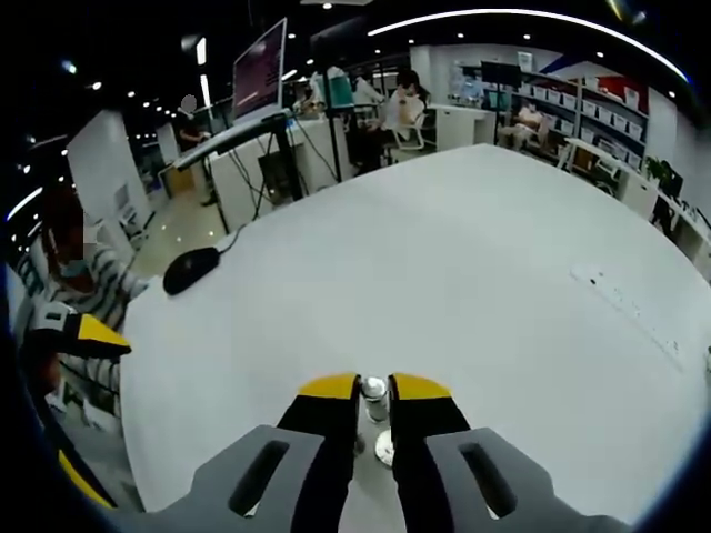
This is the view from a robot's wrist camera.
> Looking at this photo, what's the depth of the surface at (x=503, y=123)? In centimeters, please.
Around 304.3 cm
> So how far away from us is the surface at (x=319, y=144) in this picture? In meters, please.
Around 1.661 m
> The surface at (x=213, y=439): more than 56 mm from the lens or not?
Yes
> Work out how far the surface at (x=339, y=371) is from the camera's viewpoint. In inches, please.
Around 7.0 in
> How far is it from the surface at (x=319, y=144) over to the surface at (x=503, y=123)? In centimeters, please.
Around 351.7 cm
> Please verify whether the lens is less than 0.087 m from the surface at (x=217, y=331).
No
